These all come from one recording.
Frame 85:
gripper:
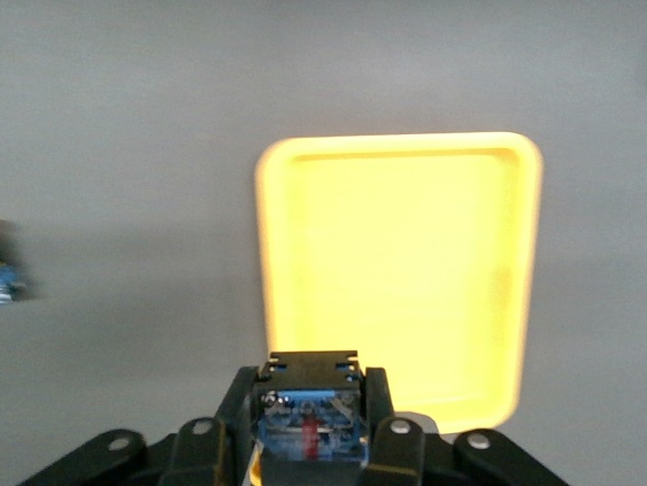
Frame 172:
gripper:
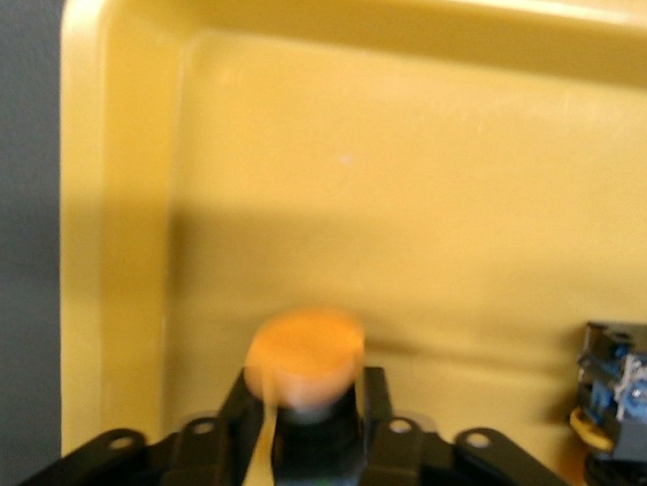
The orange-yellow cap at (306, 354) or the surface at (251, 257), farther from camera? the surface at (251, 257)
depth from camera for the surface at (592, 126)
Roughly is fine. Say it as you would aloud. six inches
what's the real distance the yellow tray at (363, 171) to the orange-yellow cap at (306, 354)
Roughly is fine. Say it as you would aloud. three inches
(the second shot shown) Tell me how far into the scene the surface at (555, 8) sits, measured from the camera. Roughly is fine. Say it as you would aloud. five inches
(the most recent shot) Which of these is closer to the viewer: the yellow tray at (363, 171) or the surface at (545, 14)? the surface at (545, 14)
